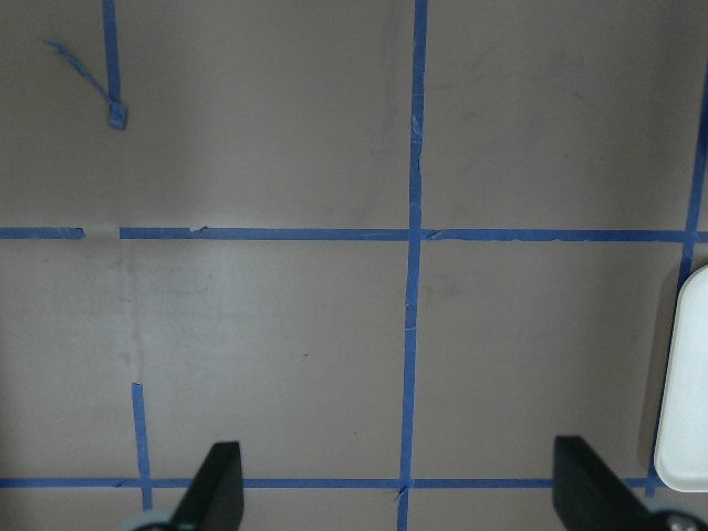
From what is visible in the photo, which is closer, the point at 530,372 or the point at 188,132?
the point at 188,132

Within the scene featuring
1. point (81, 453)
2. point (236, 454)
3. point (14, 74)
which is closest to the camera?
point (236, 454)

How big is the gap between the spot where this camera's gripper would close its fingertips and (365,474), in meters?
0.357

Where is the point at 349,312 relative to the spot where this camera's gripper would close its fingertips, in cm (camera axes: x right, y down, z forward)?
(-1.8, -1.6, 29.3)

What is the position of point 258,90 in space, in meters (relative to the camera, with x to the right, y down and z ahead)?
(-0.079, -0.141, 0.412)

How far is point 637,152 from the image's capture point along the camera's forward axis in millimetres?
427

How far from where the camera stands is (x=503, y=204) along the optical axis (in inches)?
17.12

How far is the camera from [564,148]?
0.426 meters

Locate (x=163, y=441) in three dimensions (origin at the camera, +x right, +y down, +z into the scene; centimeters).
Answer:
(-17.9, 16.4, 47.8)

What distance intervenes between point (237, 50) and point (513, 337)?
0.337m

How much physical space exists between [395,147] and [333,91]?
6.7 centimetres

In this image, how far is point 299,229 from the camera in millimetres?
437

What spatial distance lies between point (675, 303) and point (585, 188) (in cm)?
13.6

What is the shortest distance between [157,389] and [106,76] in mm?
270

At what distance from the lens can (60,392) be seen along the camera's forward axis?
0.466 metres

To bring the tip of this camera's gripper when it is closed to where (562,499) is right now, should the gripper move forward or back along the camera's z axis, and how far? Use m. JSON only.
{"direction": "back", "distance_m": 0.021}

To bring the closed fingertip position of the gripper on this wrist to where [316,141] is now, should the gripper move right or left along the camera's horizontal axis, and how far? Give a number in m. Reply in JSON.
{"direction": "left", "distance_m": 0.044}

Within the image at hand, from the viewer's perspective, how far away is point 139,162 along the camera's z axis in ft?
1.385

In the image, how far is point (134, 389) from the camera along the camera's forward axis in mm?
466

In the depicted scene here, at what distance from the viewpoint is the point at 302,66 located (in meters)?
0.409

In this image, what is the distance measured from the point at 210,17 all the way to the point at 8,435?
0.416m

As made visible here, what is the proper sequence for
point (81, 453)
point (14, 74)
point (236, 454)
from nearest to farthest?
point (236, 454)
point (14, 74)
point (81, 453)

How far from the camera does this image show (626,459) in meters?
0.489

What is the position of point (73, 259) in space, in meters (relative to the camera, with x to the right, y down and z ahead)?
(-0.241, -0.005, 0.439)

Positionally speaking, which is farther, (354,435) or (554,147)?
(354,435)

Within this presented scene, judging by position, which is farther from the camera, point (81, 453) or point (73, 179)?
point (81, 453)

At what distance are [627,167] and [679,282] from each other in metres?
0.115
